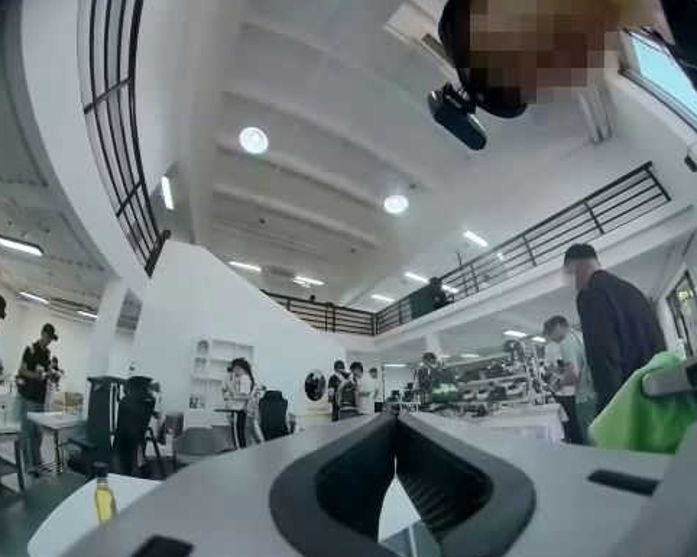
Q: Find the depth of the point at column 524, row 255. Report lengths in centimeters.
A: 303.7 cm
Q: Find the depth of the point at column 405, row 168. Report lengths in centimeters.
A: 449.3 cm
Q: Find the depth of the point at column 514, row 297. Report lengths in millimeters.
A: 2916 mm
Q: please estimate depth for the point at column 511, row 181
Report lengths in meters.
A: 3.537 m
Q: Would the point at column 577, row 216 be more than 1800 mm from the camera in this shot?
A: Yes
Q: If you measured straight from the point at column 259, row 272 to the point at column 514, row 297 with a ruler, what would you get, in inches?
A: 247.1 in
